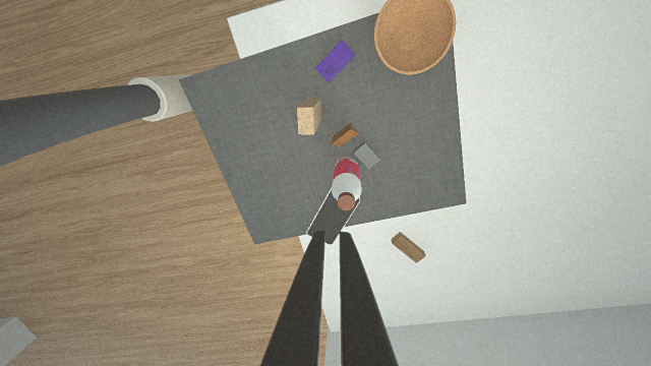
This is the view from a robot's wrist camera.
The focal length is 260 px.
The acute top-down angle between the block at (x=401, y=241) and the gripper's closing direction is 39 degrees.
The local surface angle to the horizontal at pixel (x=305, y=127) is 0 degrees.
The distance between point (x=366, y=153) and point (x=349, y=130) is 8 centimeters.
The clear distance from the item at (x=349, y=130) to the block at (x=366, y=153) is 2 centimeters.
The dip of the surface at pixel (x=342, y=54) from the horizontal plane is 0 degrees.
